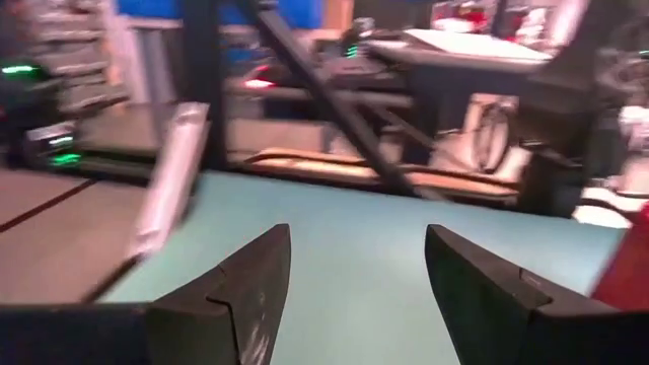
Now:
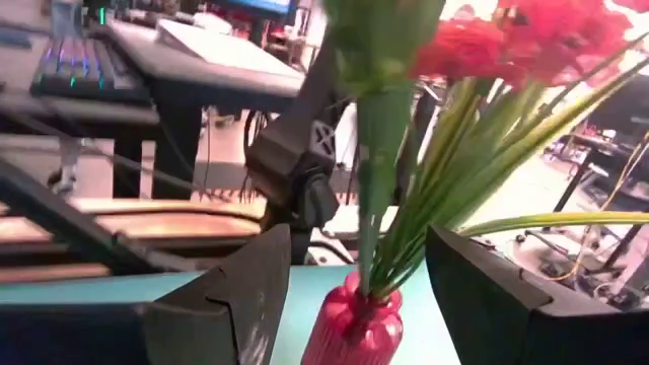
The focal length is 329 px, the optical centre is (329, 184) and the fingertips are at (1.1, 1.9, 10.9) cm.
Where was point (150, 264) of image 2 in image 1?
[414, 192]
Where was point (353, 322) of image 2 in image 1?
out of view
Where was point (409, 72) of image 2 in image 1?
out of view
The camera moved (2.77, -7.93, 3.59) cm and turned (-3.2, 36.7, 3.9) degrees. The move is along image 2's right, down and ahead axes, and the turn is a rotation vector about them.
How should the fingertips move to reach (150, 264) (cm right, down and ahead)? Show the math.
Same point in image 1: (414, 192)
Lens distortion: small
With the camera's turn undone = (414, 192) rotated by (3.2, -36.7, -3.9) degrees = (194, 174)
Disparity in y = 174 − 264 = -90 px
Pixels from centre = 174 − 184 = -10 px
Depth = (focal length × move down − pixels from centre × move ahead) ÷ disparity = (329 × (-7.93) − (-10) × 3.59) ÷ (-90) = (-2608.97 − (-35.9)) ÷ (-90) = -2573.07 ÷ (-90) = 28.6 cm
Right of the camera = (x − centre x) × depth ÷ focal length = (150 − 329) × 28.6 ÷ 329 = -15.6 cm
Down from the camera = (y − centre y) × depth ÷ focal length = (264 − 184) × 28.6 ÷ 329 = 7.0 cm
From the fingertips = (right, down, depth) − fingertips = (-15.6, 7.0, 28.6) − (1.1, 1.9, 10.9) = (-16.7, 5.1, 17.7) cm
Is that point where the fingertips would close? no
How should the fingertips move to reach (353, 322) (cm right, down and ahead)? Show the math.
Same point in image 1: out of view, so can't triangulate
Estimated depth ≈ 18.0 cm
Right of the camera = (x − centre x) × depth ÷ focal length = (353 − 329) × 18.0 ÷ 329 = 1.3 cm
Down from the camera = (y − centre y) × depth ÷ focal length = (322 − 184) × 18.0 ÷ 329 = 7.6 cm
From the fingertips = (right, down, depth) − fingertips = (1.3, 7.6, 18.0) − (1.1, 1.9, 10.9) = (0.2, 5.7, 7.1) cm
Is that point where the fingertips would close? no
